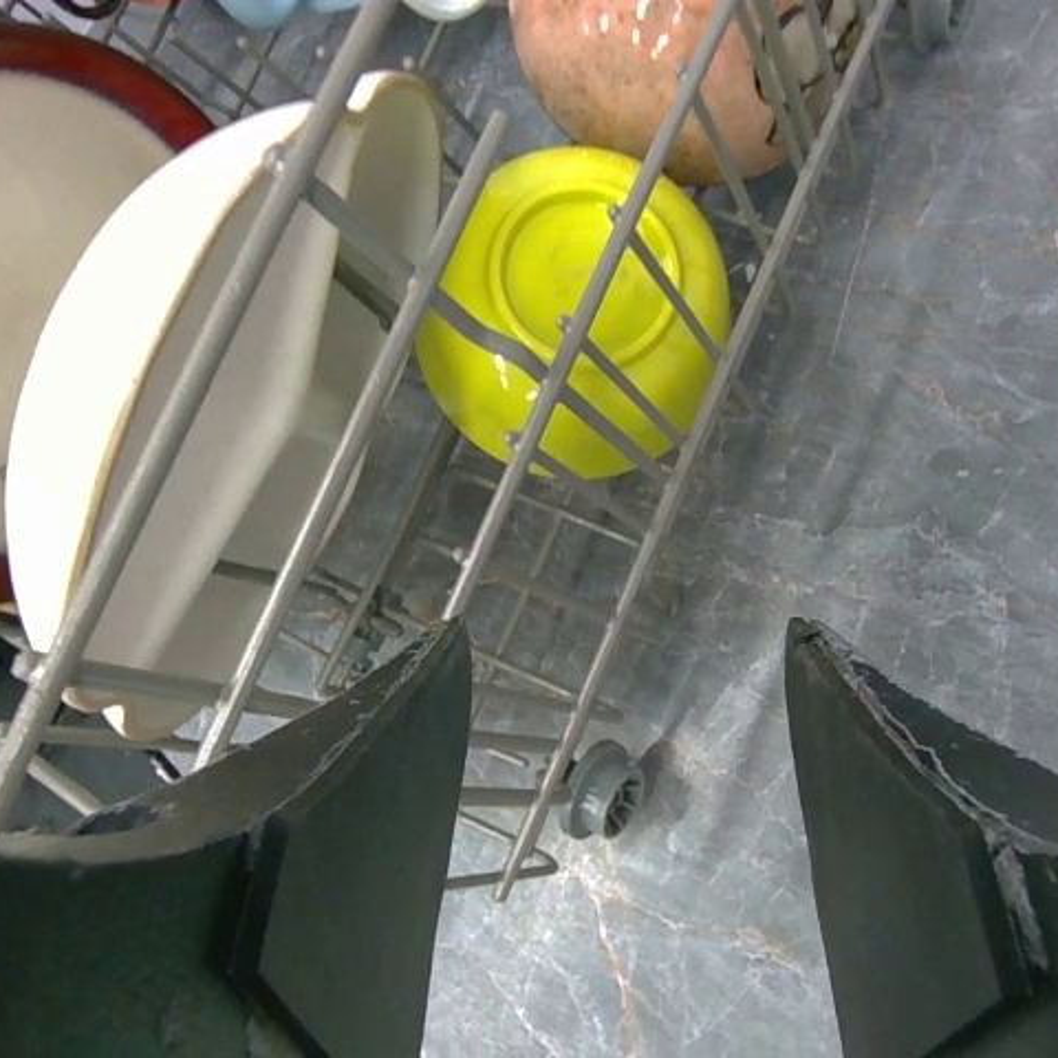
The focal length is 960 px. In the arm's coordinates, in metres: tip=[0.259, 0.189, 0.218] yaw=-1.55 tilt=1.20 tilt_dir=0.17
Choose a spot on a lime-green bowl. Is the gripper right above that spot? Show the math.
Lime-green bowl: at (541, 225)
Spot straight below the gripper: (848, 736)
Gap right in the image ~ -0.062 m
Gap up in the image ~ 0.145 m
Image right, in the arm's axes = (cos(yaw), sin(yaw)) = (cos(-1.55), sin(-1.55)) = (0.021, -1.000)
Image up, in the arm's axes = (-sin(yaw), cos(yaw)) = (1.000, 0.021)
Move = gap right * image right + gap up * image up = -0.062 * (0.021, -1.000) + 0.145 * (1.000, 0.021) = (0.144, 0.065) m
Target = tip + move = (0.259, 0.189) + (0.144, 0.065) = (0.403, 0.254) m
Length of the move = sqrt(0.144**2 + 0.065**2) = 0.158 m
Lined up (within 0.02 m)? 0.158 >= 0.02, so no
